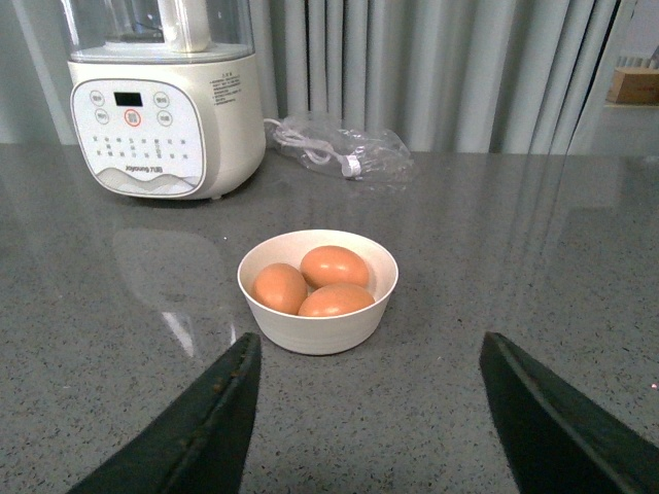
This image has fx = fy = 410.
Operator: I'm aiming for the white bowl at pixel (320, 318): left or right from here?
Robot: Left.
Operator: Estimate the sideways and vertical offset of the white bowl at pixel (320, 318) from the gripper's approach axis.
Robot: 0.6 in left and 3.8 in down.
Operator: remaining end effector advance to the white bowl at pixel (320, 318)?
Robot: 5.0 in.
